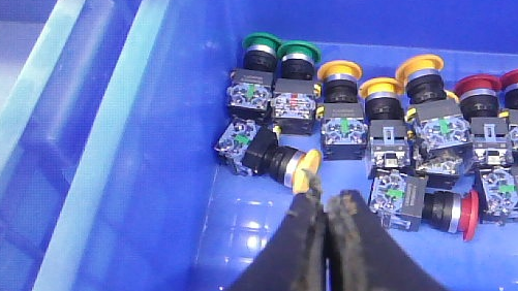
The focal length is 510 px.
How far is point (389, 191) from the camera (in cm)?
37.4
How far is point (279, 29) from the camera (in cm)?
46.7
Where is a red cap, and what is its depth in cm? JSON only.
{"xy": [483, 81], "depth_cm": 41.6}
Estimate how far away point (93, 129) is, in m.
0.24
